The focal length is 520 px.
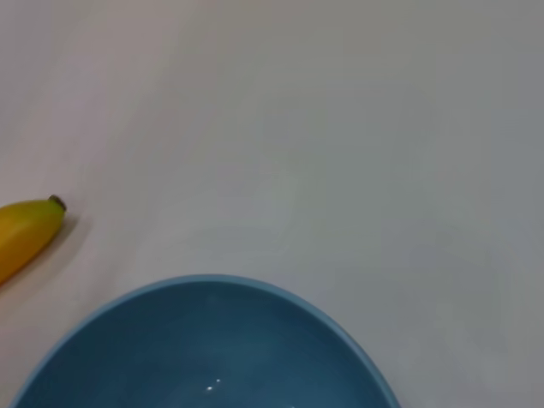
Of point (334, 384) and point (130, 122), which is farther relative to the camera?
point (130, 122)

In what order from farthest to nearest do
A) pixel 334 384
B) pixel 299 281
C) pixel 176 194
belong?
pixel 176 194 > pixel 299 281 > pixel 334 384

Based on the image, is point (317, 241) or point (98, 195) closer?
point (317, 241)

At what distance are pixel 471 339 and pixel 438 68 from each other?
15.9cm

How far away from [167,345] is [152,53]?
243 mm

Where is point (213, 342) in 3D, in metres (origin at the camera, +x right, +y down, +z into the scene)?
(-0.026, 0.061, 0.231)

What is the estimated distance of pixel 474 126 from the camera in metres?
0.277

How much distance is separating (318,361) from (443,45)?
203 mm

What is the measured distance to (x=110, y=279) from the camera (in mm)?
298

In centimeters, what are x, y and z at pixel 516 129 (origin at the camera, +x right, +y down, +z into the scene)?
(12.6, -3.9, 26.9)

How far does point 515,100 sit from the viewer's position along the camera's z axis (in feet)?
0.911

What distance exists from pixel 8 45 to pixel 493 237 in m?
0.423

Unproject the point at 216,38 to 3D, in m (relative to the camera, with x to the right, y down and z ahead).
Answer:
(-0.040, -0.120, 0.379)

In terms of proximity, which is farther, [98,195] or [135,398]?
[98,195]

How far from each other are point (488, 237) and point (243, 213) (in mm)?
128

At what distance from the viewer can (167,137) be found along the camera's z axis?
34.2 cm

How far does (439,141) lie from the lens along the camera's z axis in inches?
10.98

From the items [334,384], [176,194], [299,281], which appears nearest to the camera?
[334,384]

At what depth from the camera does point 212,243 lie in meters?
0.289

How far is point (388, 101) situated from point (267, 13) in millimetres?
127

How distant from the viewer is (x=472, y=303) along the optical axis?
23.2 centimetres

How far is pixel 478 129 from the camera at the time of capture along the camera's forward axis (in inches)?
10.84

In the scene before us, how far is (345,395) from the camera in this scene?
21.2cm
